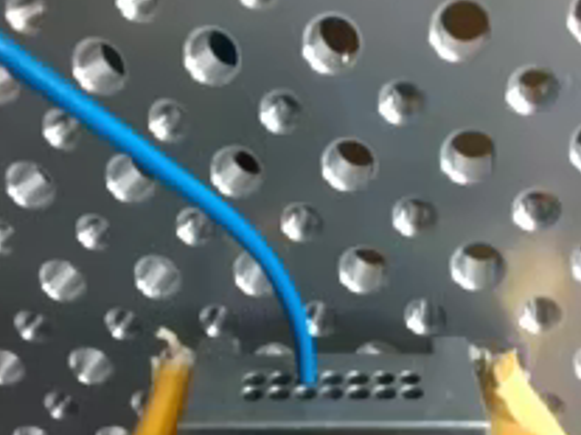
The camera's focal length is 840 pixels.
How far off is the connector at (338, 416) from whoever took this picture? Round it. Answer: 12 centimeters
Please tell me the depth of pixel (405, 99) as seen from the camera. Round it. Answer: 14 centimeters
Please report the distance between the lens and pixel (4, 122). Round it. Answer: 15 centimeters
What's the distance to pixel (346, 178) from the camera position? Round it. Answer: 15 centimeters
